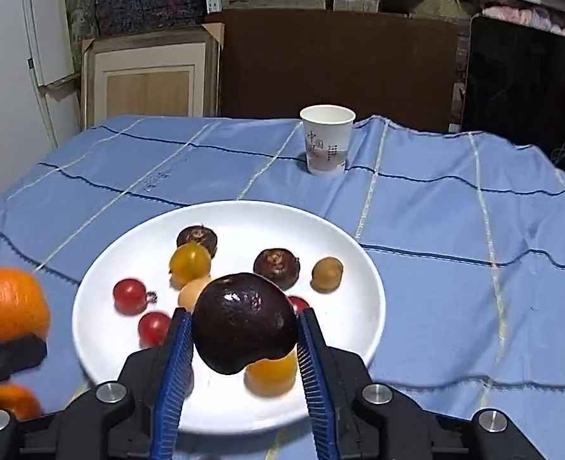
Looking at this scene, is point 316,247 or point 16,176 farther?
point 16,176

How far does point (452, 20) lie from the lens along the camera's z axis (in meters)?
1.104

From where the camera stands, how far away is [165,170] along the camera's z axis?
55.5cm

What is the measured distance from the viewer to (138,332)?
0.284 m

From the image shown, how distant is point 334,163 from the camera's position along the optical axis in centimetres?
52.1

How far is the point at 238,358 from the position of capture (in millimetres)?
115

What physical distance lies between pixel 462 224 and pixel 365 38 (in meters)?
0.974

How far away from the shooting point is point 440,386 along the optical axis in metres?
0.268

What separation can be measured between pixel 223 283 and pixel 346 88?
1.282 m

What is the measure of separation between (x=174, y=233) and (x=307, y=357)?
0.314 metres

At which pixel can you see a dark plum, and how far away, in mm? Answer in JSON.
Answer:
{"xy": [244, 328], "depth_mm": 113}

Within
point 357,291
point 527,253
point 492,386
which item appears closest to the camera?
point 492,386

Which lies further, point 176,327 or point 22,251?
point 22,251

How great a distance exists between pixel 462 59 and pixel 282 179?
0.988m

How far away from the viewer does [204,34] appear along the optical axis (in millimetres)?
1266

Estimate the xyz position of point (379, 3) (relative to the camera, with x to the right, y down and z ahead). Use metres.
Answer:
(0.352, -0.775, 1.170)

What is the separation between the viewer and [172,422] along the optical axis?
0.264ft

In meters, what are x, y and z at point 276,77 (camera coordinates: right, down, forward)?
(-0.014, -0.537, 1.316)
